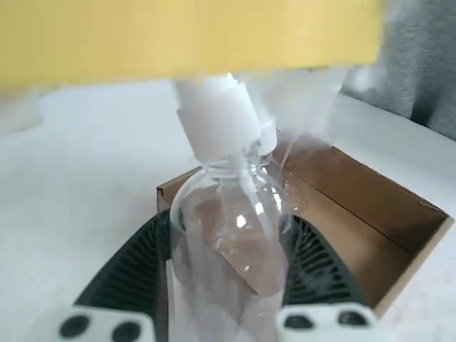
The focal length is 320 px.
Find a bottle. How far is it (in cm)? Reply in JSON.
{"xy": [230, 216], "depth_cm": 10.5}
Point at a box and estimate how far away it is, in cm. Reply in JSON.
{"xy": [382, 228], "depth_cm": 28.2}
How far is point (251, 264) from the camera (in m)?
0.11
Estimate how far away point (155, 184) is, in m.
0.30
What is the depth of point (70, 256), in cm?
23.5
